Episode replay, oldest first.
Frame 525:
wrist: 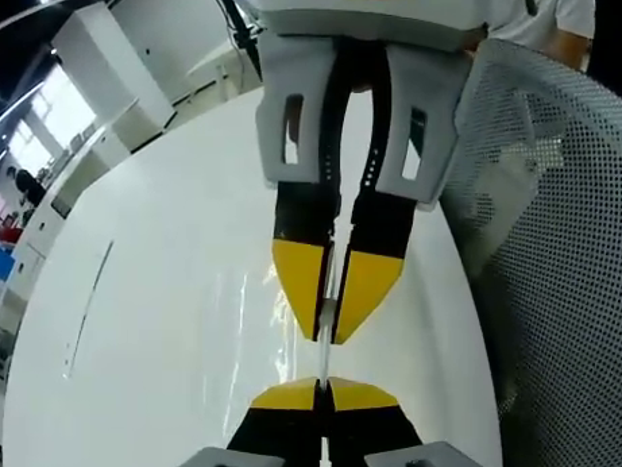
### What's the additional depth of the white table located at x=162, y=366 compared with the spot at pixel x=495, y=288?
2.7 inches

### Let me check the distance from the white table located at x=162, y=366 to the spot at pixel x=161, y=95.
186.0 inches

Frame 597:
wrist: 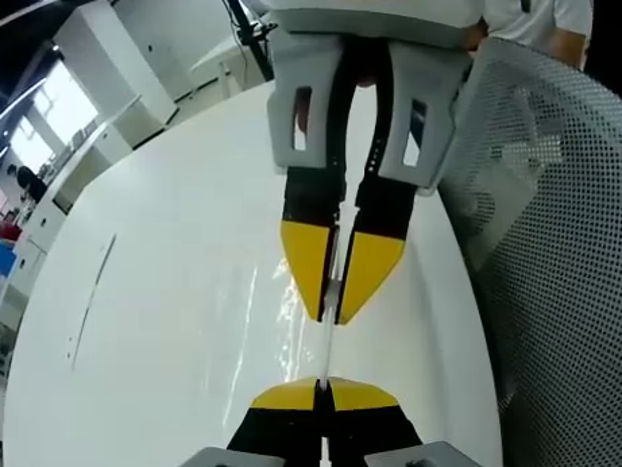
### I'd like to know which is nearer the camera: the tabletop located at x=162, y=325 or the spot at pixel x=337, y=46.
the spot at pixel x=337, y=46

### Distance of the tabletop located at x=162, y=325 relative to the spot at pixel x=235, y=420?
6.5 inches

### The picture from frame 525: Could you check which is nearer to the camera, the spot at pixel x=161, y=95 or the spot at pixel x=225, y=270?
the spot at pixel x=225, y=270

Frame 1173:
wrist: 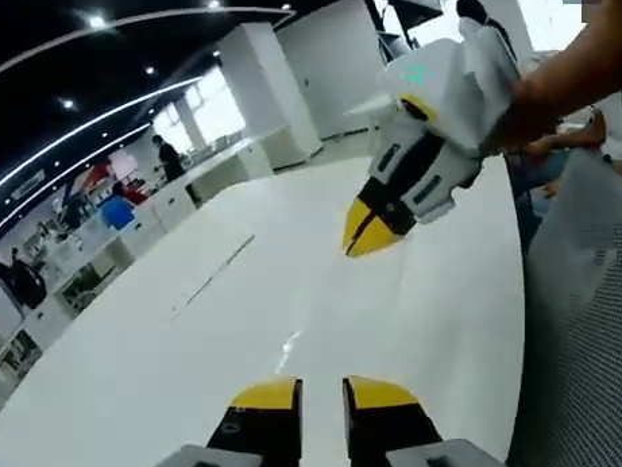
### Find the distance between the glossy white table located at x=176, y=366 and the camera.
15.7 inches

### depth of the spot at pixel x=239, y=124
196.2 inches

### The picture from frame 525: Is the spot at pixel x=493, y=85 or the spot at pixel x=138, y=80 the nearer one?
the spot at pixel x=493, y=85

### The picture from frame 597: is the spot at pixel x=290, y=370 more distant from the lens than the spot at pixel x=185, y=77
no

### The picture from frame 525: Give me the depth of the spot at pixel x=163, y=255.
15.6 inches

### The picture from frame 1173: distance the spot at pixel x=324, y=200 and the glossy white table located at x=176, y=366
20.9 inches

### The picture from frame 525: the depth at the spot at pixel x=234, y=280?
12.3 inches

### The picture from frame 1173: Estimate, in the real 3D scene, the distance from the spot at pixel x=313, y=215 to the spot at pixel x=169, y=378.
18.9 inches

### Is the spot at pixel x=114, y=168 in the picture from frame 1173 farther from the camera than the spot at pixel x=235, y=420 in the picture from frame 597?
yes

